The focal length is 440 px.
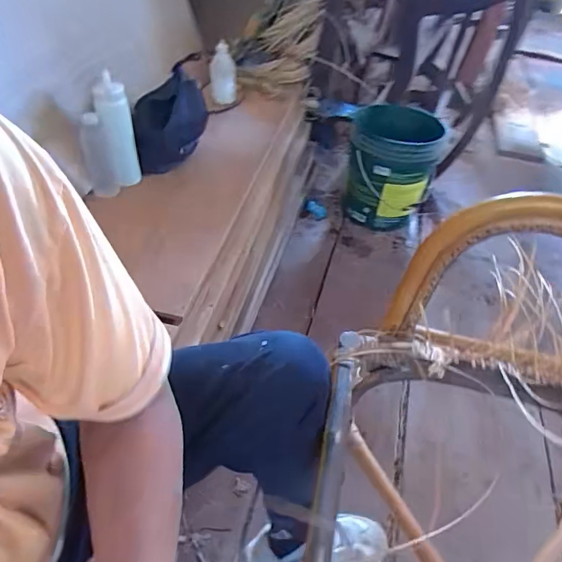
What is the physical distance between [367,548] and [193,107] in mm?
976

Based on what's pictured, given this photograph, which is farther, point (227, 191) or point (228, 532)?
point (227, 191)

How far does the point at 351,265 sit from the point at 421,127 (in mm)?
543

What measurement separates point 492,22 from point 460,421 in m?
1.82

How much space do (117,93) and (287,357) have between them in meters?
0.70

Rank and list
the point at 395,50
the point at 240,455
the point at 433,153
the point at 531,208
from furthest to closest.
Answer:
the point at 395,50, the point at 433,153, the point at 240,455, the point at 531,208

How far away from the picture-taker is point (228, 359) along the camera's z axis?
496mm

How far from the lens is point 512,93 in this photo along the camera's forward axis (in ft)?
7.30

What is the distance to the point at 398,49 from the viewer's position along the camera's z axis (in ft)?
6.17

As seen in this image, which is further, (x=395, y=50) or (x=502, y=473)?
(x=395, y=50)

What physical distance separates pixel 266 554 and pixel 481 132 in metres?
1.93

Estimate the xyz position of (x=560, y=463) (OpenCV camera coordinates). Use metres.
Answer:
(0.579, 0.378, 0.907)

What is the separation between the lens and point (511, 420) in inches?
37.96

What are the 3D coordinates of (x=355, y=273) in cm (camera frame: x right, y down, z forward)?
(23.4, -2.3, 137.1)

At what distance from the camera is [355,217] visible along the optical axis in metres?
1.50

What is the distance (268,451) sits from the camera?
0.55 meters

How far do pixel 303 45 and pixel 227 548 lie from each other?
140.0 cm

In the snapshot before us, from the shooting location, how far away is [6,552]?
30.8 centimetres

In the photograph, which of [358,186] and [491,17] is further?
[491,17]

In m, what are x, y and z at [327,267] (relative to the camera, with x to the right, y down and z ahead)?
(0.147, -0.043, 1.394)

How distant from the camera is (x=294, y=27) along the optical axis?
1439 mm

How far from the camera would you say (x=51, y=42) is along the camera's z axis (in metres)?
1.14

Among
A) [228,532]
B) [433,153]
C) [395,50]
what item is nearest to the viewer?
[228,532]
